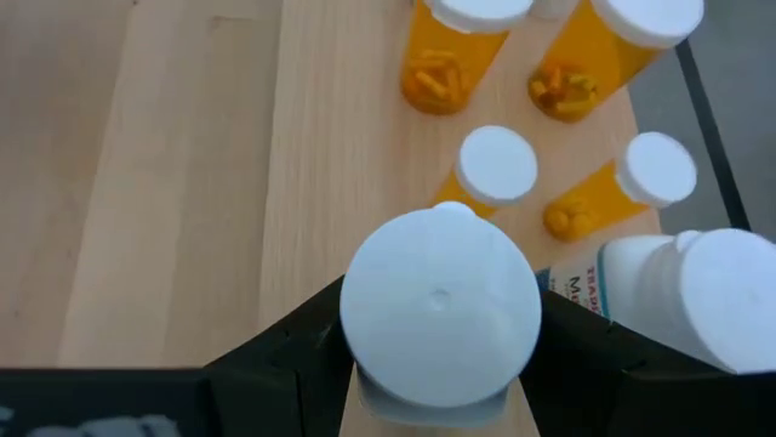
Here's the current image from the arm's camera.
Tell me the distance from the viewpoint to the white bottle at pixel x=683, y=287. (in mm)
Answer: 99 mm
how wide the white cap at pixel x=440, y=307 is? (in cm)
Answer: 4.0 cm
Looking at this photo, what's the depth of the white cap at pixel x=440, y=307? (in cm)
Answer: 7.8 cm
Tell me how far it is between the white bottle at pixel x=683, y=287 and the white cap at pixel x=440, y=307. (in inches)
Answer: 2.7 in
